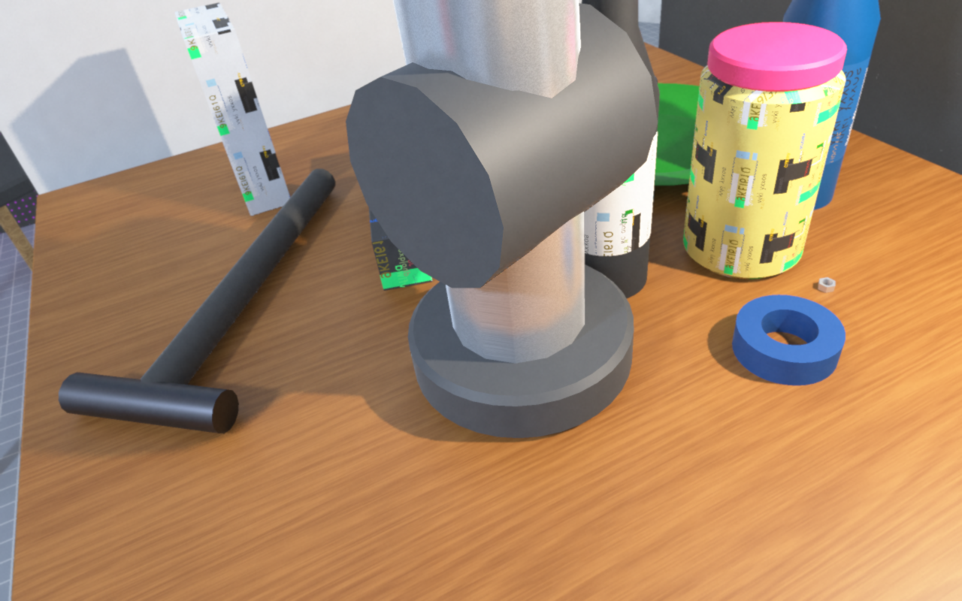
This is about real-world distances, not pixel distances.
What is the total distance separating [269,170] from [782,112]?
16.30 inches

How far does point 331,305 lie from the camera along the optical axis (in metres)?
0.497

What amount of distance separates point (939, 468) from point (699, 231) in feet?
0.656

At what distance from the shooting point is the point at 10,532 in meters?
1.119

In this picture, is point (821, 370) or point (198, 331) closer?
point (821, 370)

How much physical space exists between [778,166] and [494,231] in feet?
0.721

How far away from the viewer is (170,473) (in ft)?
1.284

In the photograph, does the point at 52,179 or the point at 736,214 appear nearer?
the point at 736,214

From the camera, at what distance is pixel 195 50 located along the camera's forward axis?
51.5 centimetres

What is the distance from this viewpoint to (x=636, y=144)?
332 millimetres

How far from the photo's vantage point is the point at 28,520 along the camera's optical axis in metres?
0.376

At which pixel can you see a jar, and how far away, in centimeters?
(760,146), 40.2 centimeters

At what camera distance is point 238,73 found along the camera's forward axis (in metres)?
0.537

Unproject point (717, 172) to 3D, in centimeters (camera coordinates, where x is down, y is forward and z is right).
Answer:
(-8.2, 42.9, 15.1)

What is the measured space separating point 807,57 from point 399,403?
311 mm

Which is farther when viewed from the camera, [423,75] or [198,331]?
[198,331]

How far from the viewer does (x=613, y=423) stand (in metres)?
0.386

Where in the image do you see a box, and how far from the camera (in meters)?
(234, 105), 0.549 meters

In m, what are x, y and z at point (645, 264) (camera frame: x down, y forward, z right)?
(-0.025, 0.465, 0.114)
